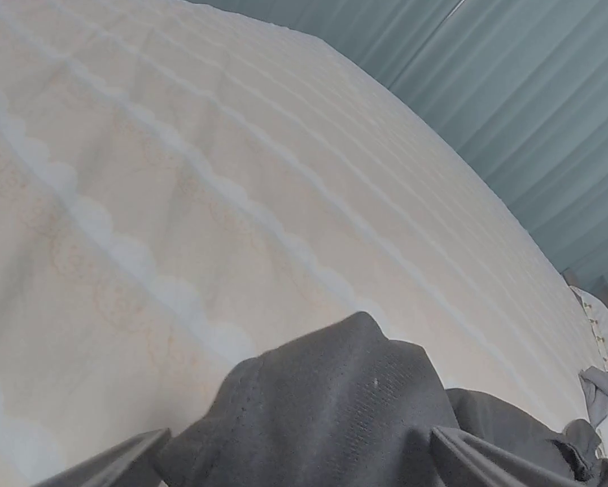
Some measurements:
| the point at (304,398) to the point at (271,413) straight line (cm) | 1.1 |
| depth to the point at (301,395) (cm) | 8.0 |
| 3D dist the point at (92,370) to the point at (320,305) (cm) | 10.8 |
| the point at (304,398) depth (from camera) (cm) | 7.9 |
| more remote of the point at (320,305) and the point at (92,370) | point at (320,305) |
